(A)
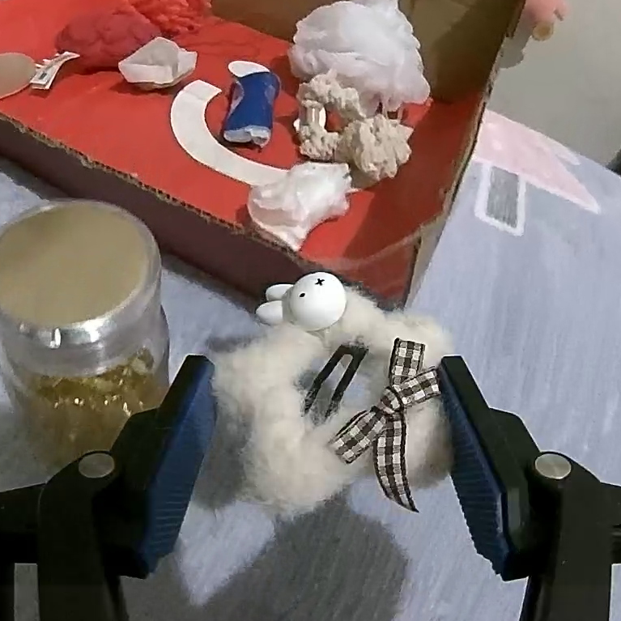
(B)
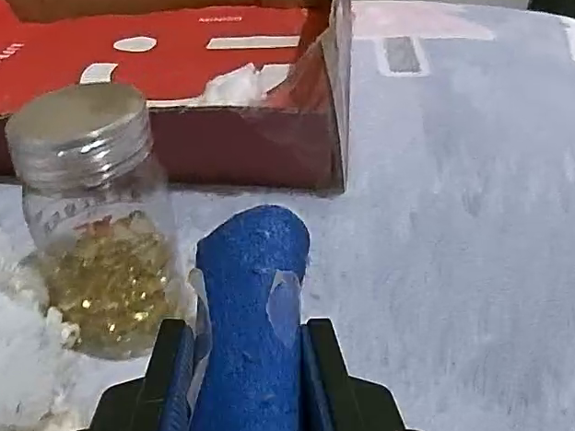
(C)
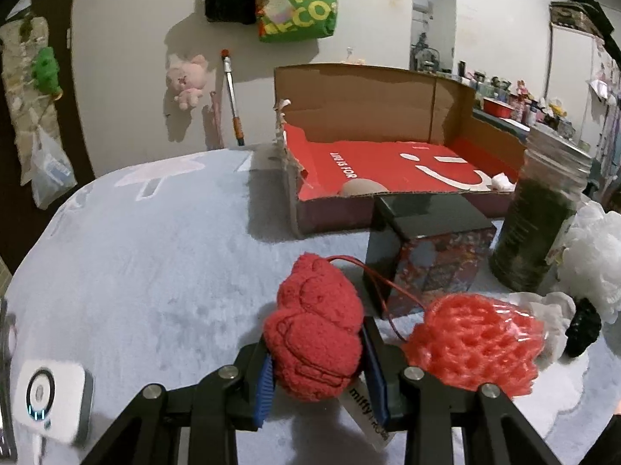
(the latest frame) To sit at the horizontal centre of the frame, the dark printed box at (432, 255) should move left.
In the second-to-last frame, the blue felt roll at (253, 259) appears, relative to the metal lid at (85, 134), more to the right.
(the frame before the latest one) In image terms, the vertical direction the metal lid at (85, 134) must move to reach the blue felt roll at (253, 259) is down.
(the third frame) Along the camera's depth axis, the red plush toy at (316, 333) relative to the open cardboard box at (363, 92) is closer.
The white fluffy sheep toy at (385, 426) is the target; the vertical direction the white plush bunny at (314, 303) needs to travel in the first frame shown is down.
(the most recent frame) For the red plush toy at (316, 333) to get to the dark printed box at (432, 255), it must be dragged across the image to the right.
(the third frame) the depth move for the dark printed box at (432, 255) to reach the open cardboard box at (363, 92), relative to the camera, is farther
